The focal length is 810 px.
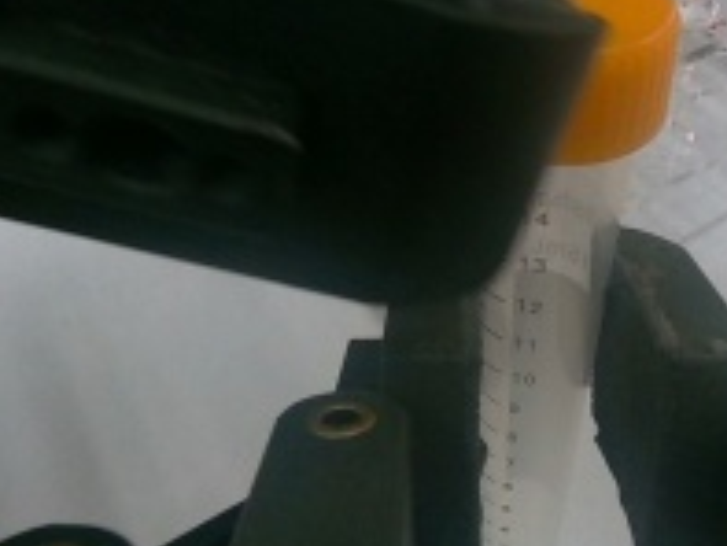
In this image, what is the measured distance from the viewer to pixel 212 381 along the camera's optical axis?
0.703 ft

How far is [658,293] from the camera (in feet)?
0.258

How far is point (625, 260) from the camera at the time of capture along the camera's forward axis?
0.085 metres

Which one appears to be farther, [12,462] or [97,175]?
[12,462]

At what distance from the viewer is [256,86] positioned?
0.053 m

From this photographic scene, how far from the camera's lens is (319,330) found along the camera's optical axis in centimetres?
22.2

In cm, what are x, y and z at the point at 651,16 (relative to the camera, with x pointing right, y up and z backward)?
(2.3, 2.0, -6.2)

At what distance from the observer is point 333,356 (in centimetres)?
21.5

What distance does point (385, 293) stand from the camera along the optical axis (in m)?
0.062

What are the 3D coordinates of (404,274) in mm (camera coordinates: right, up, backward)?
(3, 0, -60)

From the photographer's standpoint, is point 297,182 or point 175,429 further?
point 175,429

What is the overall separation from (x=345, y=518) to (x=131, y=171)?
28 mm

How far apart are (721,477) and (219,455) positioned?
0.480 ft

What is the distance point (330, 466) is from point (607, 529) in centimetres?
12.7

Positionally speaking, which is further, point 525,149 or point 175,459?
point 175,459

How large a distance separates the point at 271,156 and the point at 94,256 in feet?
0.693

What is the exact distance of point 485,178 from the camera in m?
0.057

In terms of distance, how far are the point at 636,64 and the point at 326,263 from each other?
2.9 cm

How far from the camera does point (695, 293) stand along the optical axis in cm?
7.9

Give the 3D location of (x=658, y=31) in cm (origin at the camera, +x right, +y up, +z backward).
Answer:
(2.3, 1.9, -6.1)
